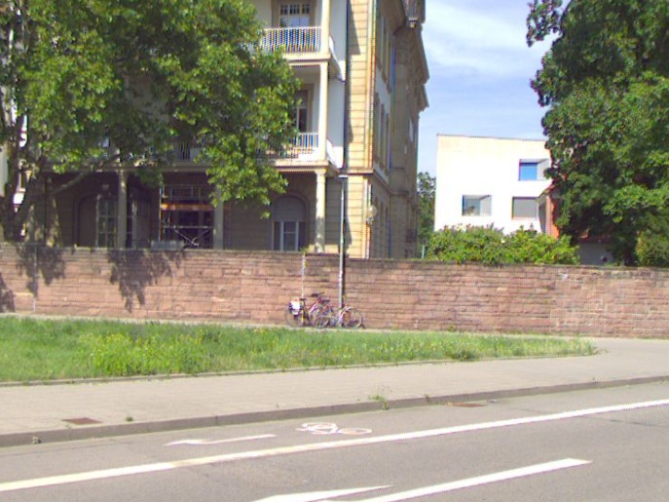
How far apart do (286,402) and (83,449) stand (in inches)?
150

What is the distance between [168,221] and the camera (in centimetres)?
4346

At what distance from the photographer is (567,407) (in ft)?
45.5

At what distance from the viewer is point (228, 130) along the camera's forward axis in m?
32.1

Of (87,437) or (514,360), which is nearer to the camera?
(87,437)

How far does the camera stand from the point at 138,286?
31370mm

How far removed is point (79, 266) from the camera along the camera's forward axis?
3170 cm

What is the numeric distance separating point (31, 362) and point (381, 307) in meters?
18.1

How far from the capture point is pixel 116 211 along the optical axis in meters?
42.5

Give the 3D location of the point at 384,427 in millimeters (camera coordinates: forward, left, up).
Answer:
(11283, -548, -1974)

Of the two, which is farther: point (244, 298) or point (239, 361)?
point (244, 298)

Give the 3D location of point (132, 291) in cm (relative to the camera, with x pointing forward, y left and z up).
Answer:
(3140, 667, -129)

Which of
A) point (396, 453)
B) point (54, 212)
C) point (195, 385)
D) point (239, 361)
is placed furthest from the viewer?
point (54, 212)

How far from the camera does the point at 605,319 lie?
32.8 meters

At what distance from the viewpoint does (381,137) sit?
160ft

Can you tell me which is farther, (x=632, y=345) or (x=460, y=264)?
(x=460, y=264)

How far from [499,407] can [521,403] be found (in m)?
0.78

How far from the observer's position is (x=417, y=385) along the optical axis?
14899 millimetres

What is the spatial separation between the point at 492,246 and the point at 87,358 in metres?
20.0

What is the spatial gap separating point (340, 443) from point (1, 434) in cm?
341

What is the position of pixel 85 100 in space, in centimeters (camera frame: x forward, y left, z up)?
(2745, 720, 418)

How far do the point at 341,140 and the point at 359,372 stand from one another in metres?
28.5

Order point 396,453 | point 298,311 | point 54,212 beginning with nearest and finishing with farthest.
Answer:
point 396,453, point 298,311, point 54,212
